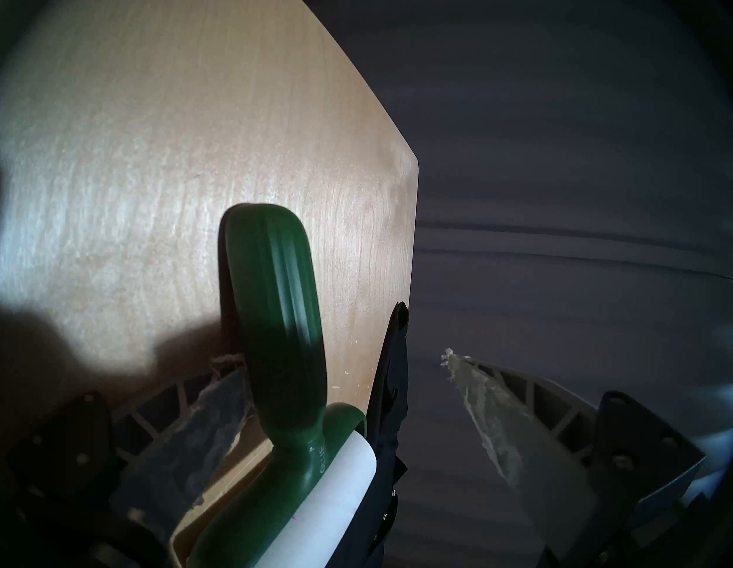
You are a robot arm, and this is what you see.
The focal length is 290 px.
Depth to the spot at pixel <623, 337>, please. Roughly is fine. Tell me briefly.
Roughly 79 centimeters from the viewpoint.
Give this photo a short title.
Gripper around a green handle
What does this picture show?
A gripper with two worn, ribbed fingers is reaching toward an object with a green handle and a white part, beside a pale wooden surface.
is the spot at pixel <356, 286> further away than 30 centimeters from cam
no
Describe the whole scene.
A pale wood-grained surface fills the upper left, with dark grey, creased-looking material to the right. A glossy green handle joined to a white rounded part sits near the bottom, with a gripper finger on either side. There is also a black object behind it, near the edge of the wood.
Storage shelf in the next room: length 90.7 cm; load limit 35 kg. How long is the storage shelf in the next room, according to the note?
The storage shelf is 90.7 cm long.
